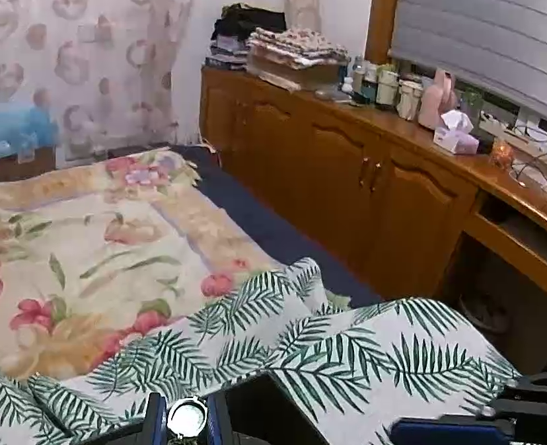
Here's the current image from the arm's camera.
Tell me how far into the scene the point at (67, 408) sits, measured from the camera. [m] -> 0.454 metres
Compute the norm of the vector from the point at (367, 303) to the point at (168, 361). [m] -> 0.484 metres
Judging from the image, how far is the point at (67, 408) from the point at (401, 335) (m)? -> 0.435 metres
